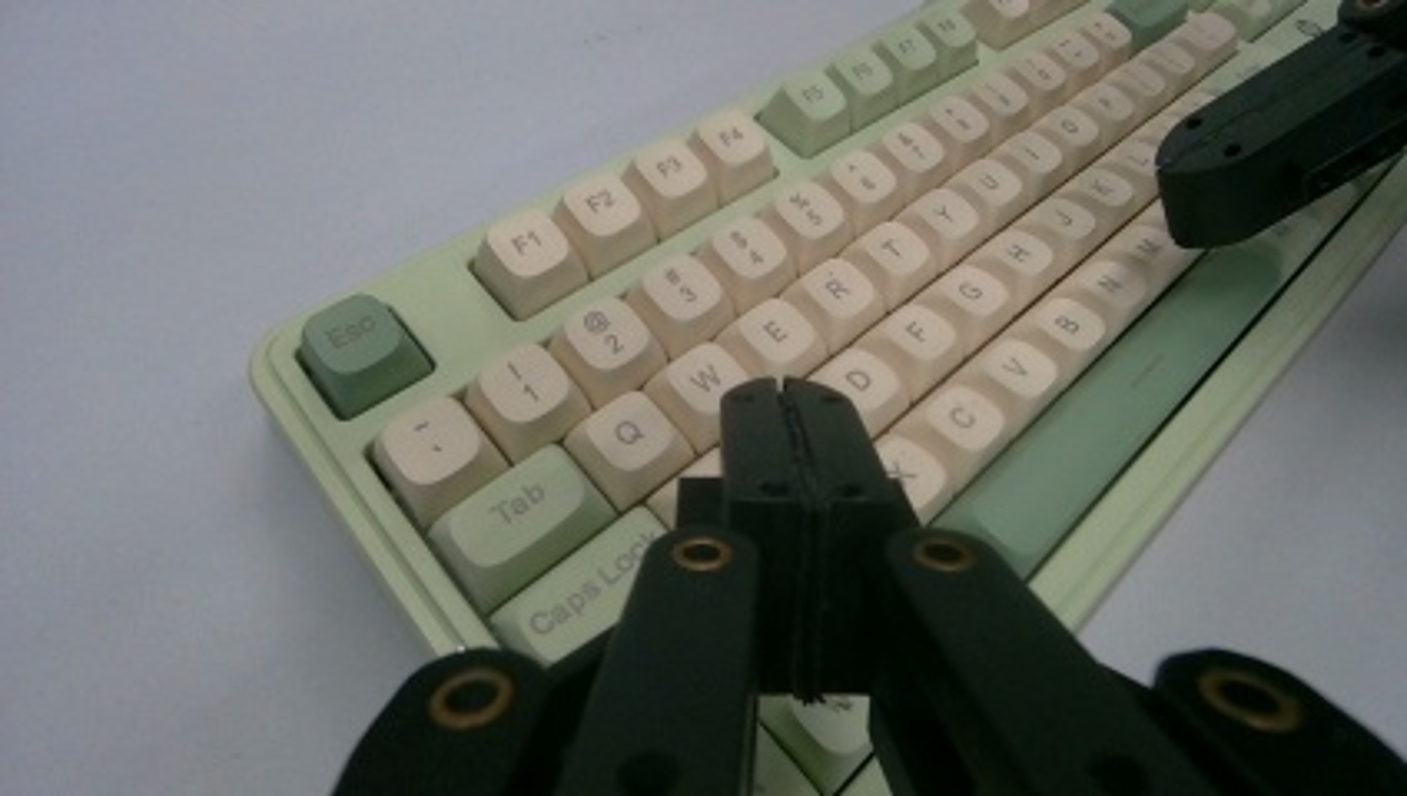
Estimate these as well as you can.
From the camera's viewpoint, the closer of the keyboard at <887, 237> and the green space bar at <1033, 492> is the green space bar.
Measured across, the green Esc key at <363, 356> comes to 1.8cm.
